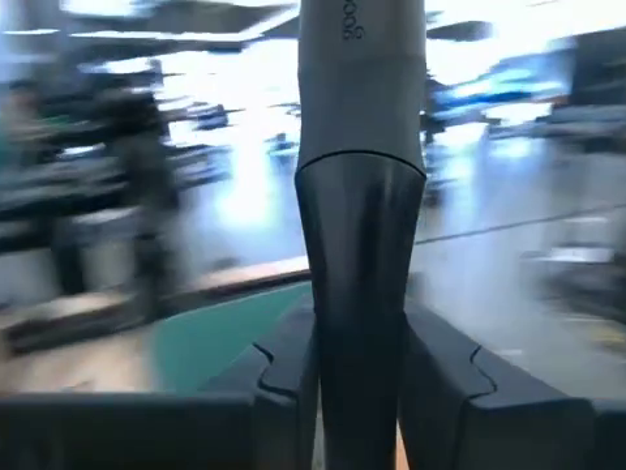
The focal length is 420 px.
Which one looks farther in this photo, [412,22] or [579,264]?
[579,264]

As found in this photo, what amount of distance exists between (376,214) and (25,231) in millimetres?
1185

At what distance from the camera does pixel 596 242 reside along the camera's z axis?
2.803m

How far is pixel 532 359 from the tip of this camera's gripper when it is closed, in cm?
214.1

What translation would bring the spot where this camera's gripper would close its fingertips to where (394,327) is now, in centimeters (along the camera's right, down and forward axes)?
(0.5, 0.0, -2.0)

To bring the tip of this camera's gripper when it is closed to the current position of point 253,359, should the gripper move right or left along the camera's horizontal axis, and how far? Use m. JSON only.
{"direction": "left", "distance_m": 0.022}

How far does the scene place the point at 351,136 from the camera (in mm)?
93

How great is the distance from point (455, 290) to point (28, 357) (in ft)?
7.646

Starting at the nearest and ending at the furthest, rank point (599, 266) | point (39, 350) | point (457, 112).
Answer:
point (39, 350), point (599, 266), point (457, 112)

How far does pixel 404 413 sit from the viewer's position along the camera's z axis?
0.282 ft

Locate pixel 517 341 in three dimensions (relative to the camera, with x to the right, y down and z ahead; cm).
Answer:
(100.4, 52.3, 205.5)

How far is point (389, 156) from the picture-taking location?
9.2cm

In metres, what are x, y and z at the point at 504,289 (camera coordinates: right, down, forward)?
(1.169, 0.331, 2.564)

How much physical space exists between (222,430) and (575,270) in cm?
305.9

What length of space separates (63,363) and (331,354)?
0.660 m

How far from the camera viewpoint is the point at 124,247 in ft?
2.261

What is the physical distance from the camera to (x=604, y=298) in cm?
234.6

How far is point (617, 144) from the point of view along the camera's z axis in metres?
2.304

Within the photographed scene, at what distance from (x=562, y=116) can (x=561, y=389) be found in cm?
165.5

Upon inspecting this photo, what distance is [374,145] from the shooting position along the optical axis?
0.302ft

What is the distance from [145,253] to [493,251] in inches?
115.04

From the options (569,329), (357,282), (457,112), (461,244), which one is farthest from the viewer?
(457,112)

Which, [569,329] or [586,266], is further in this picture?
[586,266]

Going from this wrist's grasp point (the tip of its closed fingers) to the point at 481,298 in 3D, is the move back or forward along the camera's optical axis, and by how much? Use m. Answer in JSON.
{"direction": "forward", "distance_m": 2.359}

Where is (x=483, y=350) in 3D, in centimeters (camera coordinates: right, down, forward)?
(3.0, 2.0, 7.3)

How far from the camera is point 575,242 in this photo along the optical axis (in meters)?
2.872

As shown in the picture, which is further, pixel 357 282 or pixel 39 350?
pixel 39 350
